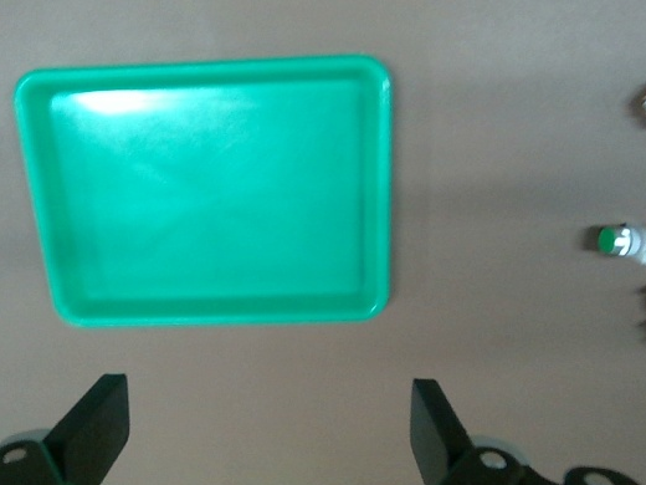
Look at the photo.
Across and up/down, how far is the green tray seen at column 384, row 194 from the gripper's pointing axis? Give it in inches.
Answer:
Move 3.4 inches right and 2.5 inches up.
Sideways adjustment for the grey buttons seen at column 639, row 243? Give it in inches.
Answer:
Around 13.1 inches right.
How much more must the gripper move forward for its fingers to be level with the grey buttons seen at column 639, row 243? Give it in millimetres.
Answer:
Still 293 millimetres.
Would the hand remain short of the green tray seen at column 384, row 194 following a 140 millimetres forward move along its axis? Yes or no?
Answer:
yes
